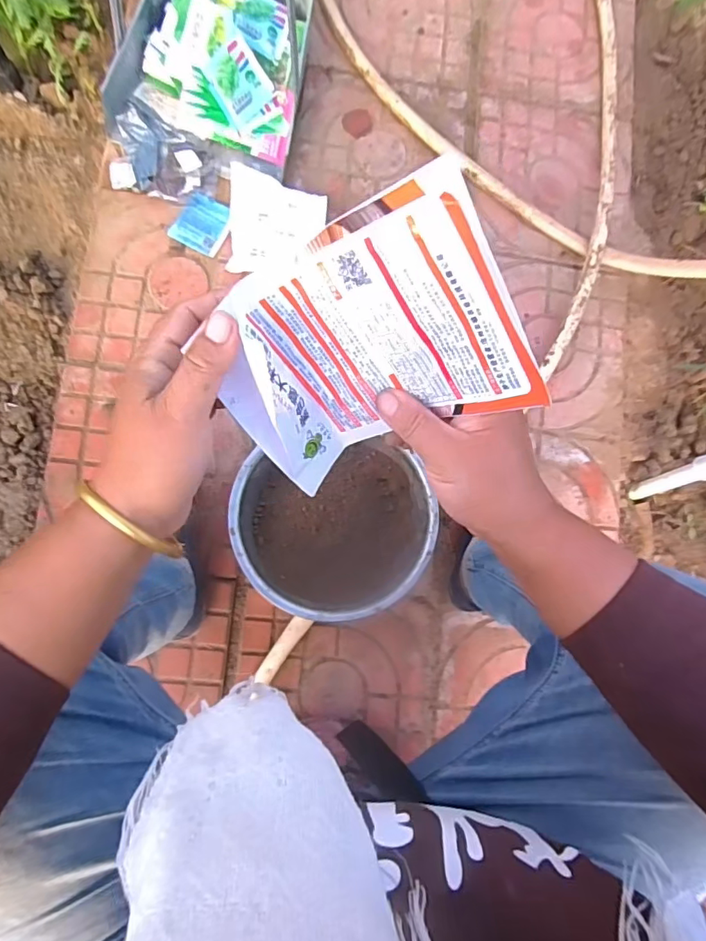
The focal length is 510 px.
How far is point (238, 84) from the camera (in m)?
0.80
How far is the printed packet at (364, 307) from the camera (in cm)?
28.4
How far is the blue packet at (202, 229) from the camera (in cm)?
81.3
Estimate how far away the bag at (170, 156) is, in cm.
82.3
